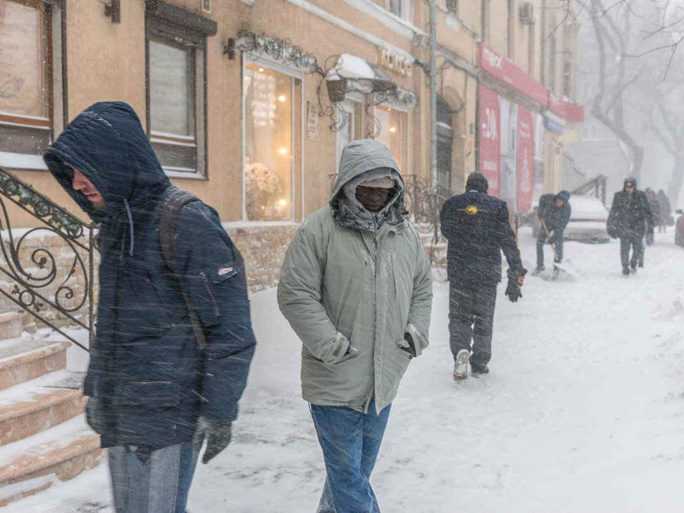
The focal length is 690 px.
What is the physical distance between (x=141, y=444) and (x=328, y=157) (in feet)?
37.1

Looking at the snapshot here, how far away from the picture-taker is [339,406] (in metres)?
2.87

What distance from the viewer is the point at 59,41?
733cm

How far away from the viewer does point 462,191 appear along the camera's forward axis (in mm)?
19507

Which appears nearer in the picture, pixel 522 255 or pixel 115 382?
pixel 115 382

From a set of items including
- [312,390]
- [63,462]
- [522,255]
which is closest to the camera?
[312,390]

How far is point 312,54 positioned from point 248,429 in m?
8.81

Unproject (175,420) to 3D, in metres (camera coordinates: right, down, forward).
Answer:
(-0.50, 0.49, 2.09)

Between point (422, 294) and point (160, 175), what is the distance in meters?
1.46

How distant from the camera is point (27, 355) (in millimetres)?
4813

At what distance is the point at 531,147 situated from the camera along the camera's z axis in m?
26.6

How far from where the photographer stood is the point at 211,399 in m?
2.04

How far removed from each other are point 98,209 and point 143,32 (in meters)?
7.00

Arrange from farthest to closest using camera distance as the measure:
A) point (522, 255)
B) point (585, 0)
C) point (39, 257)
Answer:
point (522, 255)
point (585, 0)
point (39, 257)

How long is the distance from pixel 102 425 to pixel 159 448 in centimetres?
19

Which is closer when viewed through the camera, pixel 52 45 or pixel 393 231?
pixel 393 231

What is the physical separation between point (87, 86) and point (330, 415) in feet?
19.7

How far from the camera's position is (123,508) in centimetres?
213

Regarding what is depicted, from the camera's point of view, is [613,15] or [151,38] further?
[613,15]

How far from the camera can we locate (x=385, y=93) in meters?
14.4

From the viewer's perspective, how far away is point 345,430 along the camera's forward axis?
289 cm

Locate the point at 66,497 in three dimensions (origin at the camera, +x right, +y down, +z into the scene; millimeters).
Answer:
(-1526, 1333, 3849)

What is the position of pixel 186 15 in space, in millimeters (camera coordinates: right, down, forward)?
(-2014, -3132, 9007)
